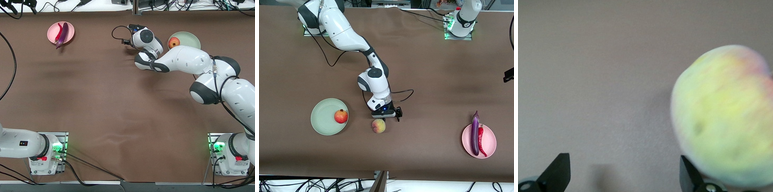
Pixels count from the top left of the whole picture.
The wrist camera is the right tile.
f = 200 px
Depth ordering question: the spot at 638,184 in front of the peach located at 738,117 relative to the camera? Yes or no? no
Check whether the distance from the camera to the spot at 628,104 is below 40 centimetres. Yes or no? yes
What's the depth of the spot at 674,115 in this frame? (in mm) 145 millimetres
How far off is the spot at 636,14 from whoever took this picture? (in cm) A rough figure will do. 22 centimetres
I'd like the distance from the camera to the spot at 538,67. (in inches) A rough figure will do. 9 inches
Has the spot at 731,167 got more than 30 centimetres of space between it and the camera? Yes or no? no
